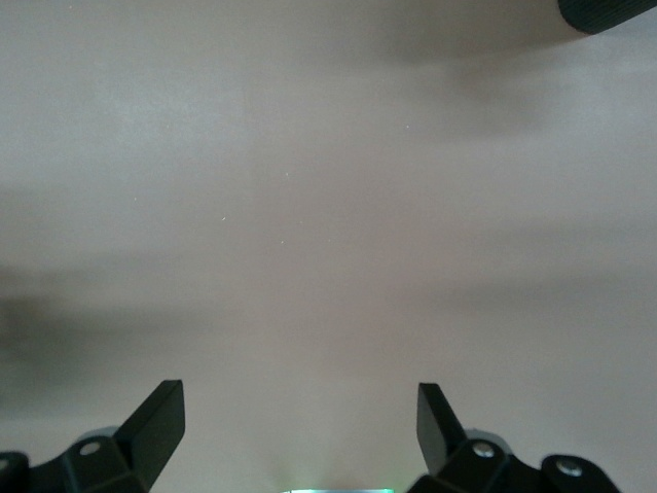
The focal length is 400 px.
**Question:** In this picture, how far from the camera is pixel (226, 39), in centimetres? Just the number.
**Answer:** 51.7

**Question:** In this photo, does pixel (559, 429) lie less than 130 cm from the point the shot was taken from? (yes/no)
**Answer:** Yes

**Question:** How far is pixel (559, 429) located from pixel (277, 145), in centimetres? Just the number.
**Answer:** 61.1

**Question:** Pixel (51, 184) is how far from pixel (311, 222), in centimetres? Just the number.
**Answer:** 38.1

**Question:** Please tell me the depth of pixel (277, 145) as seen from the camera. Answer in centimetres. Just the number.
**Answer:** 54.3

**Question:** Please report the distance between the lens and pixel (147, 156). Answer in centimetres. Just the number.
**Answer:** 55.8

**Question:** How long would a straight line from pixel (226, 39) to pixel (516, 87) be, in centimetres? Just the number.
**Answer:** 38.0

